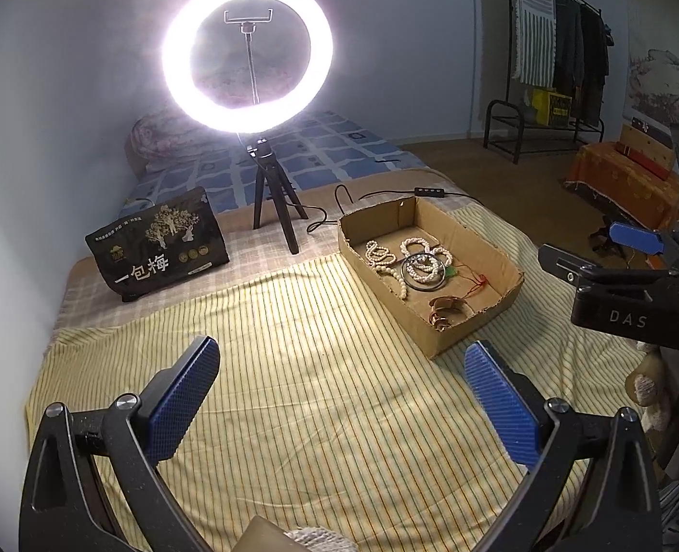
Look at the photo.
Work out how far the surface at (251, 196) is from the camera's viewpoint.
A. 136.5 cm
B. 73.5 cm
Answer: B
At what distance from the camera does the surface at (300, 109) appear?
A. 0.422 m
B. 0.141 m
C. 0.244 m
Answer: A
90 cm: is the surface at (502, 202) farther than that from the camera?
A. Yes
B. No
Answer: A
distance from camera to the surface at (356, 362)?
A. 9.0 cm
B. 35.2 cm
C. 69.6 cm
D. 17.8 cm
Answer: B
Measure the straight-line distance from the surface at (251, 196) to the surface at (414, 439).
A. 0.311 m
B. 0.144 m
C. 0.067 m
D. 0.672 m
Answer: D
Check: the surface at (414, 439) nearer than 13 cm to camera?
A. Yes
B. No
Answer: B
